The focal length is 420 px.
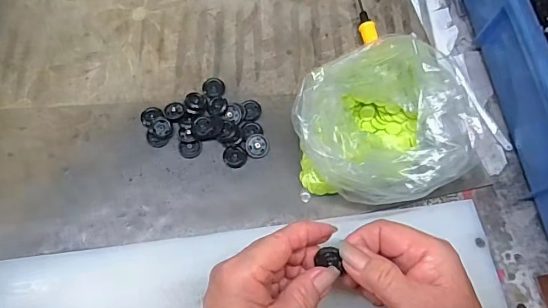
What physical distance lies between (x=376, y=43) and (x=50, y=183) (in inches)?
11.55

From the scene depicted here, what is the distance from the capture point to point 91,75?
0.377 meters

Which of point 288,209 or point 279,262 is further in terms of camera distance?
point 288,209

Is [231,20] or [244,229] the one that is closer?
[244,229]

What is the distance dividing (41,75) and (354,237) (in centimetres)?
31.1

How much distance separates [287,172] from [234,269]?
134mm

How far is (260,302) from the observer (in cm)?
24.1

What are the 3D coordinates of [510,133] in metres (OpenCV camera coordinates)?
(0.202, -0.018, 0.390)

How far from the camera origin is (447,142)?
1.144 feet

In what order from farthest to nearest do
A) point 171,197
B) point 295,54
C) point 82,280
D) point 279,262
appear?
point 295,54
point 171,197
point 82,280
point 279,262

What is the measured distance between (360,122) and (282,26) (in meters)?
0.123

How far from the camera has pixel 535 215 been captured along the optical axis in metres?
0.366

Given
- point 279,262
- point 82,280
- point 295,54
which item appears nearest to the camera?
point 279,262

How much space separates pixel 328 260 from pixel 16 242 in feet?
0.816

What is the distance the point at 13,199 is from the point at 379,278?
291 mm

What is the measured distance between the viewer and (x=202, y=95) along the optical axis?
0.374 meters

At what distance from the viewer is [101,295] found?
1.006 ft

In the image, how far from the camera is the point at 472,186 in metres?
0.372

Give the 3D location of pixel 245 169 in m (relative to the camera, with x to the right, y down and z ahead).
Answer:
(-0.026, 0.013, 0.362)

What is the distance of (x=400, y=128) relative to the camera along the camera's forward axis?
37.7 centimetres

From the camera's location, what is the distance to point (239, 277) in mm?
240

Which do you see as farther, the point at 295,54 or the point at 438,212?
the point at 295,54

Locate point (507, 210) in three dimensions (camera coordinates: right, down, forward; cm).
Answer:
(18.9, 4.6, 37.0)
